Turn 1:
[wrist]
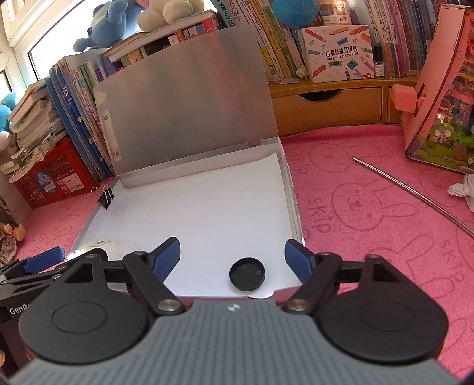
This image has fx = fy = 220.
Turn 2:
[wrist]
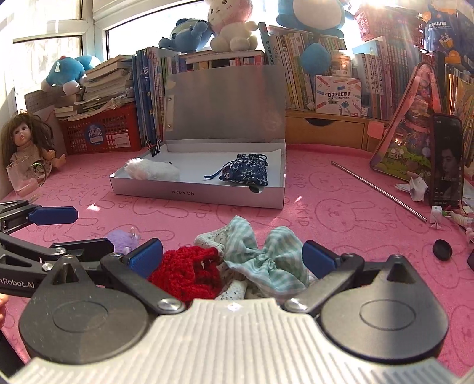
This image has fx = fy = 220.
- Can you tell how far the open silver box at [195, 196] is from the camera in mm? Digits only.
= 319
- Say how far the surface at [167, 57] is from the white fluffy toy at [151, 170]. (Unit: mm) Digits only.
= 374
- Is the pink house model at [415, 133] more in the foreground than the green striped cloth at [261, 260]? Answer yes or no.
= No
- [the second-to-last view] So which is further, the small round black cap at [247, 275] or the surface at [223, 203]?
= surface at [223, 203]
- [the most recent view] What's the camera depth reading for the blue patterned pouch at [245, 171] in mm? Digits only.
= 352
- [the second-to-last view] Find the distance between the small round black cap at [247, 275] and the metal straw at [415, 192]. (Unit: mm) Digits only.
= 221
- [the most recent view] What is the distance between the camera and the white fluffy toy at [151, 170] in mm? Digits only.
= 331
